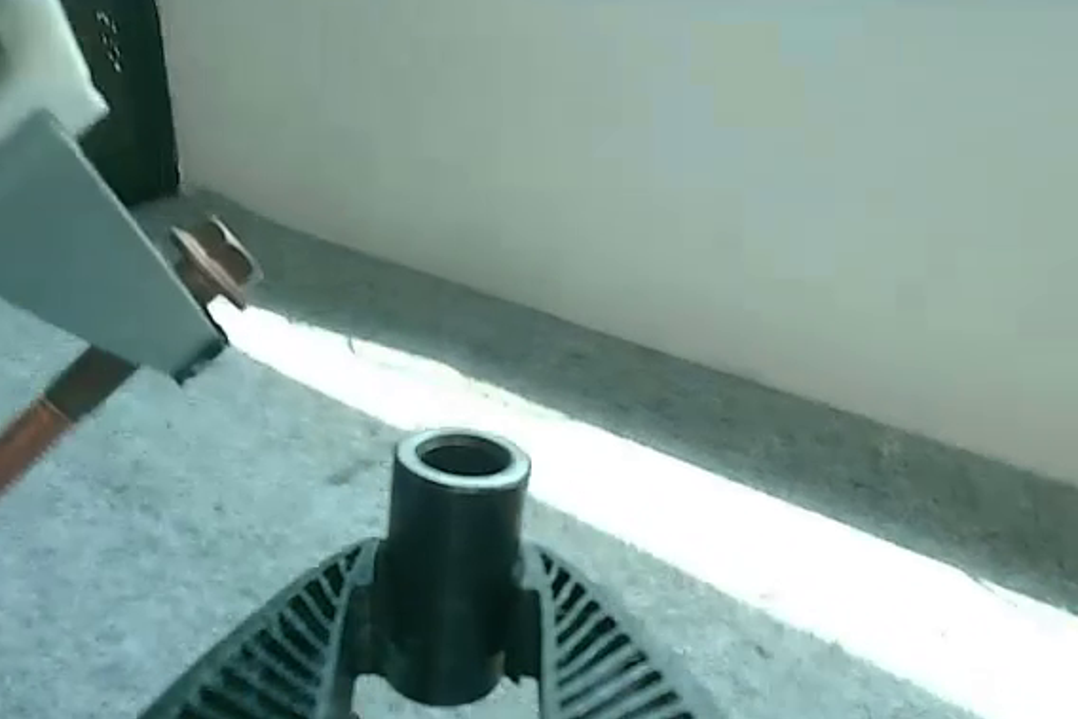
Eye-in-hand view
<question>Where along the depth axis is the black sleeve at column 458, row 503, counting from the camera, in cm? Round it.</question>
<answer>11 cm</answer>
